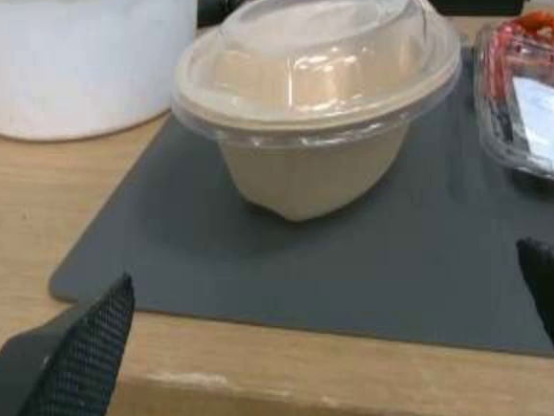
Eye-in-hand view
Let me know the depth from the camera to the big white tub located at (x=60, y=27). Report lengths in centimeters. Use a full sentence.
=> The range from the camera to the big white tub located at (x=60, y=27) is 31.5 cm.
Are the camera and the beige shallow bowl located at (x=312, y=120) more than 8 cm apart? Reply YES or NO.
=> YES.
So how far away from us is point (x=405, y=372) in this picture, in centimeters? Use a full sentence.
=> From the lens, point (x=405, y=372) is about 18.8 cm away.
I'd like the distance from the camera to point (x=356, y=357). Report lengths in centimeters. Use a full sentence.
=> The camera is separated from point (x=356, y=357) by 19.6 cm.
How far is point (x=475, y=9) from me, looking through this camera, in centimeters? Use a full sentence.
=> In this image, the depth of point (x=475, y=9) is roughly 63.9 cm.
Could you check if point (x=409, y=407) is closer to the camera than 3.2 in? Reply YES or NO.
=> NO.
